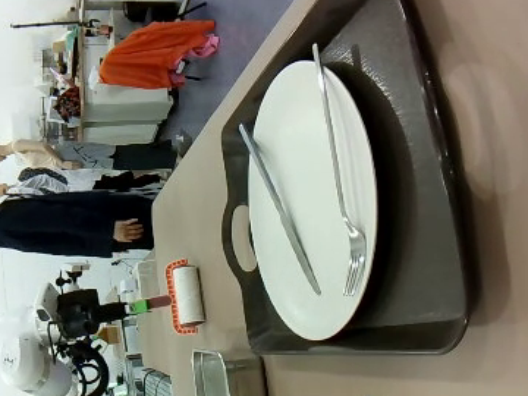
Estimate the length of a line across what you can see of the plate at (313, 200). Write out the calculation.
Real span ≈ 25.6 cm
Edge pixels: (306, 60), (319, 339)
Span in the image = sqrt((319 - 306)^2 + (339 - 60)^2) = 279 px
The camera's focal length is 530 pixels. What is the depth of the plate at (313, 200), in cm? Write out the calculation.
Distance = focal length * real span / span in the image = 530 * 25.6 / 279 = 48.6 cm
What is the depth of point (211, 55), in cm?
332.1
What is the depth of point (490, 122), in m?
0.285
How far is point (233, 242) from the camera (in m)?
0.747
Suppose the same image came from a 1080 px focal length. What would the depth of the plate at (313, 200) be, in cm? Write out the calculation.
Distance = focal length * real span / span in the image = 1080 * 25.6 / 279 = 99.1 cm
